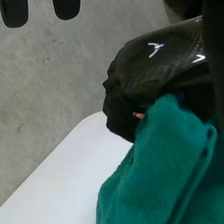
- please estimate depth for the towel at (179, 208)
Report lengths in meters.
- The depth is 0.290 m.
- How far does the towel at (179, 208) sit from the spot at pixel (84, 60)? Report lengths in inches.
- Around 33.2 in.
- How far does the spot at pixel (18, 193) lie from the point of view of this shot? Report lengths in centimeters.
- About 71.7 cm.
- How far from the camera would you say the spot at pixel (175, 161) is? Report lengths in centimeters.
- Somewhere near 27.1 cm.
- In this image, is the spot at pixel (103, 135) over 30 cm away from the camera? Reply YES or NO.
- YES.
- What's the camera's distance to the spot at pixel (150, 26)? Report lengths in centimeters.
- Roughly 153.3 cm.
